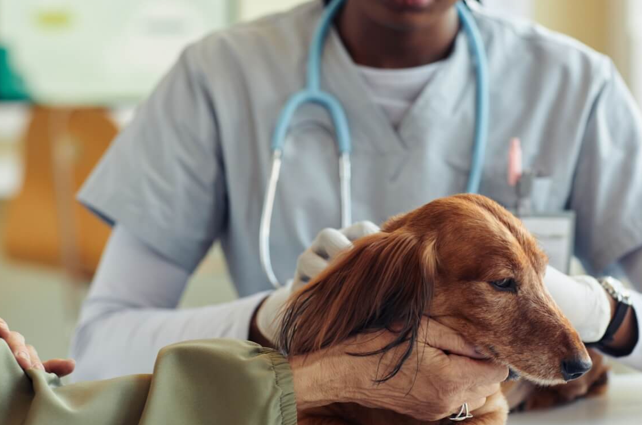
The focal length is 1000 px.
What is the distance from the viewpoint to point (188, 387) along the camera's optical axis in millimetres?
850

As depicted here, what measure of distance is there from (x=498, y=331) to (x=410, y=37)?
0.71 meters

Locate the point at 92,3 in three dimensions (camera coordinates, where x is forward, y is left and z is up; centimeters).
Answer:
(476, 109, 99)

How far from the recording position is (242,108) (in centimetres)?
150

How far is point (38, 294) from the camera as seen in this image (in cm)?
495

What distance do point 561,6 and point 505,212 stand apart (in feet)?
13.9

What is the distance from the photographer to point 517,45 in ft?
5.04

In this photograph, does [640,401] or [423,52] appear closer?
[640,401]

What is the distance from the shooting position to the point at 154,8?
4782 millimetres

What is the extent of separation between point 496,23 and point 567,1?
3.56 meters

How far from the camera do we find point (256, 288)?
152 cm

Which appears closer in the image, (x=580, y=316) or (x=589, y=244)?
(x=580, y=316)

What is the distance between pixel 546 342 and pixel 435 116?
640 mm

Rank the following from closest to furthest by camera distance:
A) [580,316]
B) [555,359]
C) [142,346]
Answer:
1. [555,359]
2. [580,316]
3. [142,346]

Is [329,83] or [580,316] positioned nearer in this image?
[580,316]

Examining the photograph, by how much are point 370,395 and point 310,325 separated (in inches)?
3.2

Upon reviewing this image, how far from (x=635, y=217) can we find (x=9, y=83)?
3902 millimetres

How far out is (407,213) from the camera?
0.94 meters

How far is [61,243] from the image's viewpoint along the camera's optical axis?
12.6ft

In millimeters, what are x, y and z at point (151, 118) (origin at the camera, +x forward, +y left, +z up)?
(1508, 256, 142)

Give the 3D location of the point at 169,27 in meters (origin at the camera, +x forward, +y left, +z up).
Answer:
(4.79, 0.72, 0.89)

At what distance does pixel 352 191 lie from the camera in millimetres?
1451

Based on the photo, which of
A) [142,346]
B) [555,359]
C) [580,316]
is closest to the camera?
[555,359]
